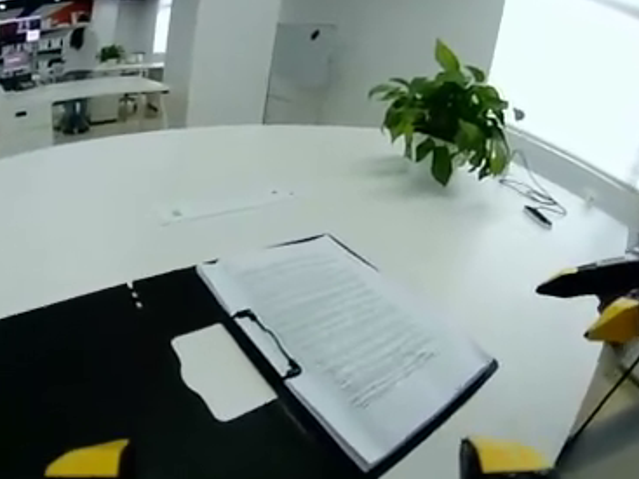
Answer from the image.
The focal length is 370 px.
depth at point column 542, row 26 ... 184 centimeters
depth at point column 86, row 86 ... 215 centimeters
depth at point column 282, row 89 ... 357 centimeters
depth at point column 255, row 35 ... 270 centimeters
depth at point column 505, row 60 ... 211 centimeters
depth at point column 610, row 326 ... 19 centimeters
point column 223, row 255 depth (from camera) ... 48 centimeters
